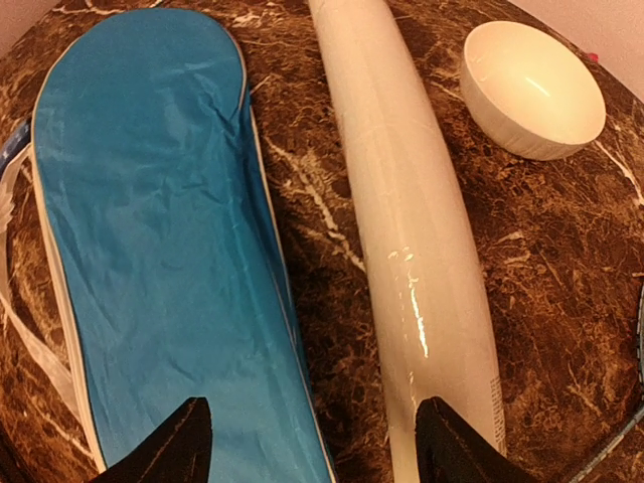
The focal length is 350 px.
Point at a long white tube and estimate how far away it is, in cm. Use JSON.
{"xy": [413, 201], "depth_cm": 17.2}
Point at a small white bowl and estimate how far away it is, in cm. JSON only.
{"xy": [533, 91], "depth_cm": 22.3}
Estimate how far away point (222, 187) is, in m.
0.210
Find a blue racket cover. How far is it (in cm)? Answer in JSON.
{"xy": [161, 221], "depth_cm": 22.2}
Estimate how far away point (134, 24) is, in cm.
28.4
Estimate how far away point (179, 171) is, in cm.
23.1
